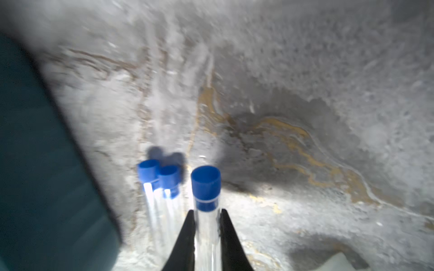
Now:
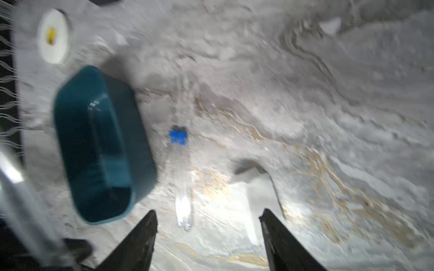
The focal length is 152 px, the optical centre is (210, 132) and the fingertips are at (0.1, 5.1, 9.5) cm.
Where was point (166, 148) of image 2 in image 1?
[133, 190]
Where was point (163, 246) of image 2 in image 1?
out of view
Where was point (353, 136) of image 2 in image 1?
out of view
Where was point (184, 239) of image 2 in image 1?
out of view
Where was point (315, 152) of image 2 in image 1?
out of view
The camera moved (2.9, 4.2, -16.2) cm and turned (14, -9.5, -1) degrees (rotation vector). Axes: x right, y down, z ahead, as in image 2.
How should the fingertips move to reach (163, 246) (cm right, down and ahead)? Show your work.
In image 1: out of view, so can't triangulate
Estimated depth: about 29.5 cm
Right of the camera: about -9.1 cm
Down from the camera: about 20.6 cm
Offset = (right, down, depth) - fingertips = (-9.1, 20.6, 29.5) - (0.1, 5.1, 9.5) = (-9.2, 15.5, 20.0) cm
Would closing now pinch that exact spot? no
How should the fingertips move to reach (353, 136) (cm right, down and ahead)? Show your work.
In image 1: out of view, so can't triangulate
Estimated depth: about 18.3 cm
Right of the camera: about 17.4 cm
Down from the camera: about 0.5 cm
Offset = (right, down, depth) - fingertips = (17.4, 0.5, 18.3) - (0.1, 5.1, 9.5) = (17.3, -4.6, 8.8) cm
Would closing now pinch that exact spot? no
